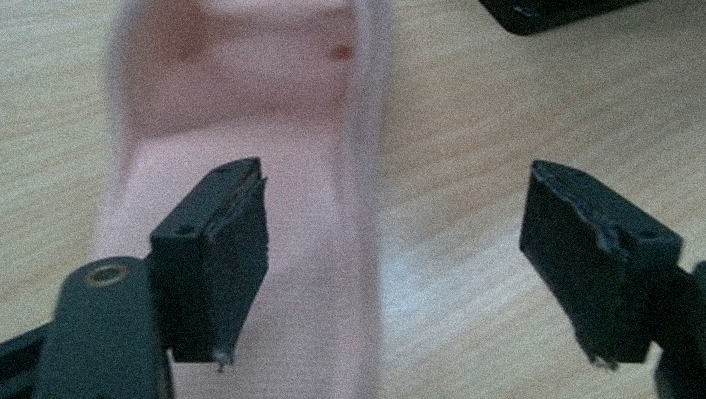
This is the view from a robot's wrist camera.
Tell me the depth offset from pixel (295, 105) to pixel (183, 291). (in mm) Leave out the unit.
-129
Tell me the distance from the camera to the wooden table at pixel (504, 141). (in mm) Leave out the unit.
200
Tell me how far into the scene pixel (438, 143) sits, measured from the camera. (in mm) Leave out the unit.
198
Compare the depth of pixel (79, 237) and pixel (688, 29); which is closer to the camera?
pixel (79, 237)
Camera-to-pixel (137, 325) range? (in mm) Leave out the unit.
62
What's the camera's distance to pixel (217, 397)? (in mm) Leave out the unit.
135
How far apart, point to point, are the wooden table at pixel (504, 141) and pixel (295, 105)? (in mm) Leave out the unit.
99
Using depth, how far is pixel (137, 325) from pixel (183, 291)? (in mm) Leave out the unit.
13
